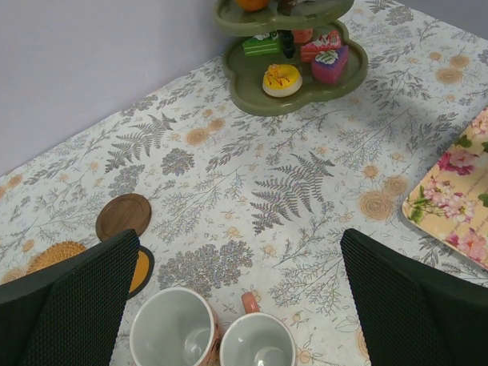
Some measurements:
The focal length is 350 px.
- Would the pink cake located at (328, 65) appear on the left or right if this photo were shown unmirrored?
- right
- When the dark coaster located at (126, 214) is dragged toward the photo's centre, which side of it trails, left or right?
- left
